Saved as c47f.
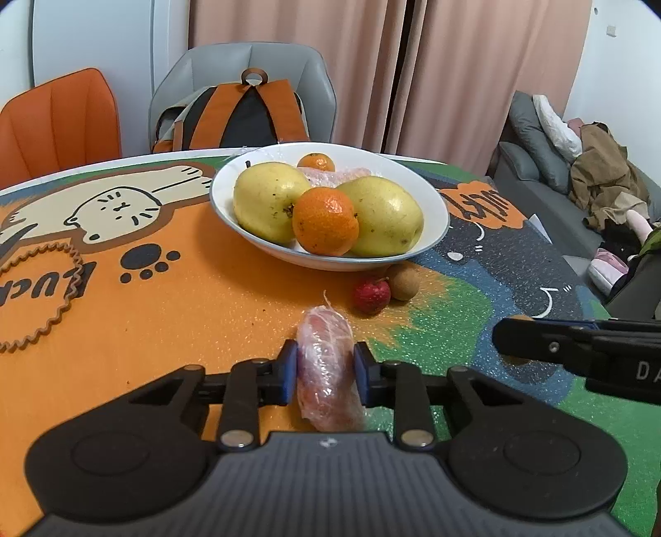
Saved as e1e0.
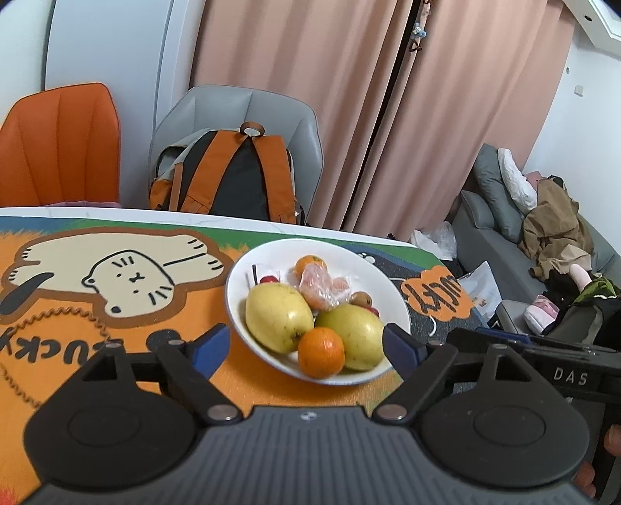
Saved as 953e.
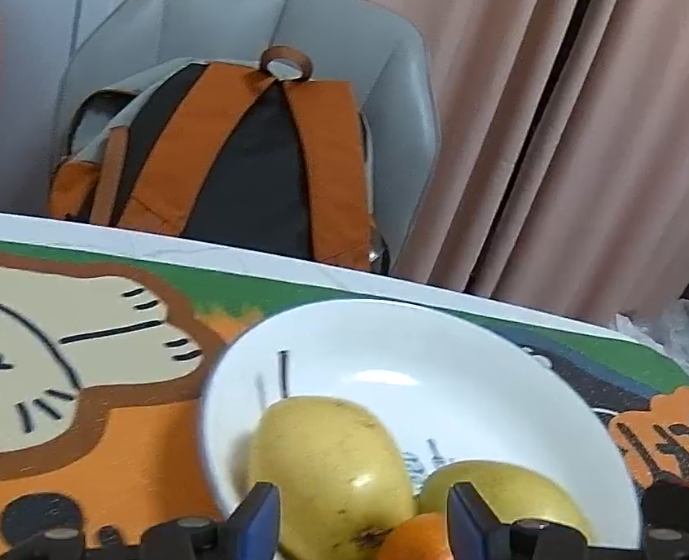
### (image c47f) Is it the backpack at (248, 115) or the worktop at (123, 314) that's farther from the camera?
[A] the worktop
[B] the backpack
B

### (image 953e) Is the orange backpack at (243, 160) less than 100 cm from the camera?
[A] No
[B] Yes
B

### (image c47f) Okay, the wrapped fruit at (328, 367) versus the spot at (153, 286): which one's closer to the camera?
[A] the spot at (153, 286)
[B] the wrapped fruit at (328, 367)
B

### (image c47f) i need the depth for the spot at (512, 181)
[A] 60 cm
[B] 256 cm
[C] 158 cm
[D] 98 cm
C

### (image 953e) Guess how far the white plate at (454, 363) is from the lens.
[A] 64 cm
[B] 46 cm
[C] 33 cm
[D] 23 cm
C

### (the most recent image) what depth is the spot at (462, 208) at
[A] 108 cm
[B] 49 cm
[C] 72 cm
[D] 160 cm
D

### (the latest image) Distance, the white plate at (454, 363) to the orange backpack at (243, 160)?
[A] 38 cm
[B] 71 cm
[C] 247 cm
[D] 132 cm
A

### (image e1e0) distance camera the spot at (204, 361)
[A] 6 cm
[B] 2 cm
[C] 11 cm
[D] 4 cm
C

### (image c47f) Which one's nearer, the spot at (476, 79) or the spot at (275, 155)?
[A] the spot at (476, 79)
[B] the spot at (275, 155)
B

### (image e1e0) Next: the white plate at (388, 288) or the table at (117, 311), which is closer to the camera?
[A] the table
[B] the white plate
A

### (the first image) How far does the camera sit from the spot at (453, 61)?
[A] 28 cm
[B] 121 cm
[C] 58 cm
B

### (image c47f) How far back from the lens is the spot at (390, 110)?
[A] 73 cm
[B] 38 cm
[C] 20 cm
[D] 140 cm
D

